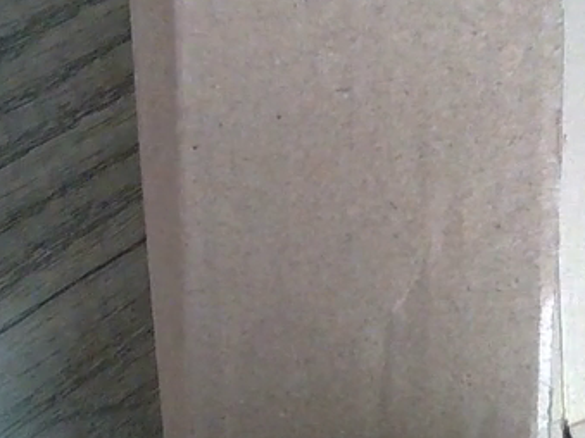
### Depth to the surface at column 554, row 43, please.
Roughly 7.6 cm from the viewpoint.

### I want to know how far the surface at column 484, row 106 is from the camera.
It's about 7.5 cm away.

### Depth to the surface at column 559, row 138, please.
I'd say 7.7 cm.

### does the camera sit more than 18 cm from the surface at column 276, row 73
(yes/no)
No

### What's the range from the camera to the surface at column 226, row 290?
Roughly 7.6 cm from the viewpoint.

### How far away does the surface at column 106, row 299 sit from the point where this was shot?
It's about 16.7 cm away.

